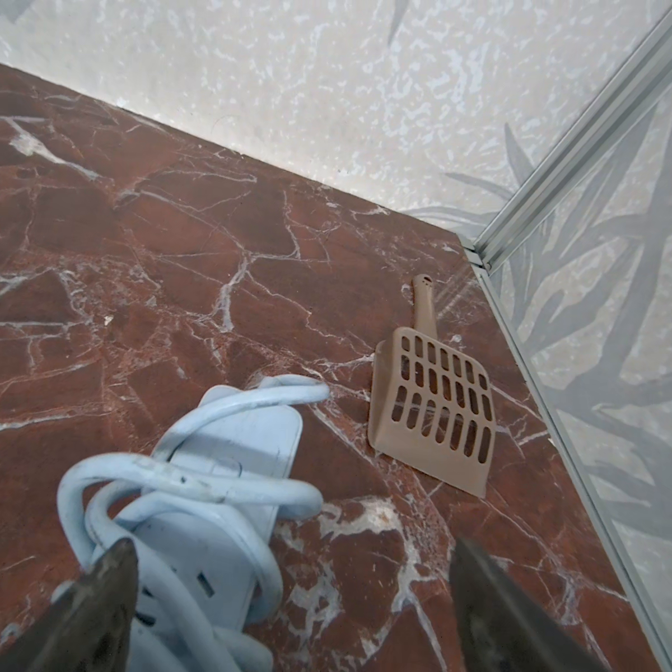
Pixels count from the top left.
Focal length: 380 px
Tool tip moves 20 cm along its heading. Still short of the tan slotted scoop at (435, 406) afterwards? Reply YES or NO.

NO

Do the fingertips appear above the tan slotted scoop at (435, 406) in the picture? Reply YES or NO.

NO

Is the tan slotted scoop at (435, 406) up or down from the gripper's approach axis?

down

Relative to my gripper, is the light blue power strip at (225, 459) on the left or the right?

left

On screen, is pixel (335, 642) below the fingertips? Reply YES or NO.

YES

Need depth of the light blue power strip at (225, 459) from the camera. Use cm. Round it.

approximately 14 cm

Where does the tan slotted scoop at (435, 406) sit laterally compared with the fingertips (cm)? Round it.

right 9 cm

